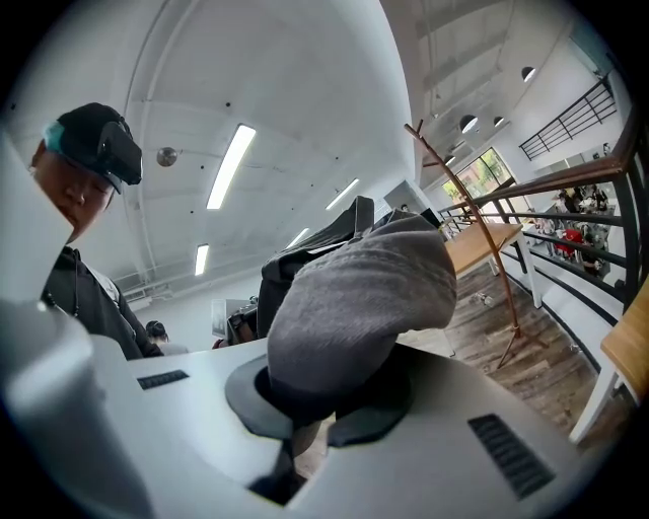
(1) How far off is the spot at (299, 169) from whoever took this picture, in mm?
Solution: Approximately 2670 mm
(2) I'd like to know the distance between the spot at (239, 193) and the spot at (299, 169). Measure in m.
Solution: Approximately 1.188 m
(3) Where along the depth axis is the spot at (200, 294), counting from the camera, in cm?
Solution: Approximately 284.0 cm
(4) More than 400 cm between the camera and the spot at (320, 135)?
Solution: No
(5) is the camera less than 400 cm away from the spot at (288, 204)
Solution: Yes
